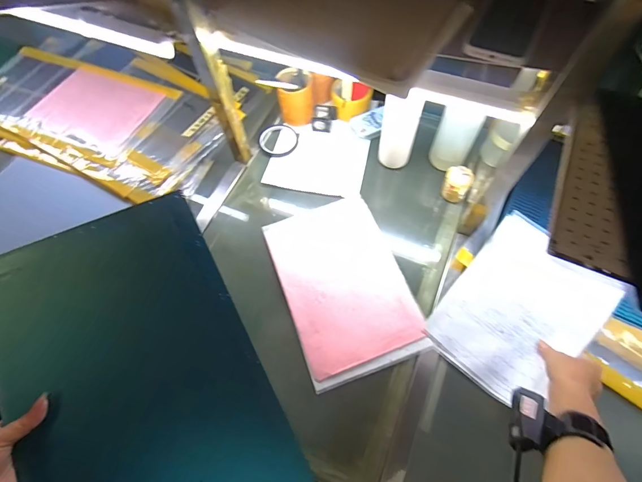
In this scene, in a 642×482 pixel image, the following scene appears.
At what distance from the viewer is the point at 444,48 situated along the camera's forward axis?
43.6 cm

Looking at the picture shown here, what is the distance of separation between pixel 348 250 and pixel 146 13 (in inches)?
20.08

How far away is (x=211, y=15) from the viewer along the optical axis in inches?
20.04

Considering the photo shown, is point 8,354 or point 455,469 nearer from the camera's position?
point 8,354

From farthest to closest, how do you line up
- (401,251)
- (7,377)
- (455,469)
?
(401,251)
(455,469)
(7,377)

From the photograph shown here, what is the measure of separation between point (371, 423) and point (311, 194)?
44.6 cm

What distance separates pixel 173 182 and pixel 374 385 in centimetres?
58.3

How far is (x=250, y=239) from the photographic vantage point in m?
0.68

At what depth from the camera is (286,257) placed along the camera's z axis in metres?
0.65

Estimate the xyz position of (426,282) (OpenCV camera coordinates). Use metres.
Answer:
(0.198, 0.078, 0.625)

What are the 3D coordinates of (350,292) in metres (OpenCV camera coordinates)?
(0.054, 0.095, 0.615)

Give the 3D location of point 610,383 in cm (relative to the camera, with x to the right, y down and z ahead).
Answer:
(47.2, 23.2, 54.7)

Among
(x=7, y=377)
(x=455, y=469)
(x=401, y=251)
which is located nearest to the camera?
(x=7, y=377)

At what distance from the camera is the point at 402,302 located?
59.7cm

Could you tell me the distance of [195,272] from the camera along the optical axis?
0.49 m

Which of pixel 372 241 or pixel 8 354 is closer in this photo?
pixel 8 354

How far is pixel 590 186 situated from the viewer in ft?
1.07

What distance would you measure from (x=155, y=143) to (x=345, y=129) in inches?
17.40

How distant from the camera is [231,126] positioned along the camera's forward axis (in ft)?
2.15

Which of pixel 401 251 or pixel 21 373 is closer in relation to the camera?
pixel 21 373

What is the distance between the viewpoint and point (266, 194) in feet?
2.41

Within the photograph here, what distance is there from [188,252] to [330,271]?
261mm

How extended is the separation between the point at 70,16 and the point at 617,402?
1.11 metres
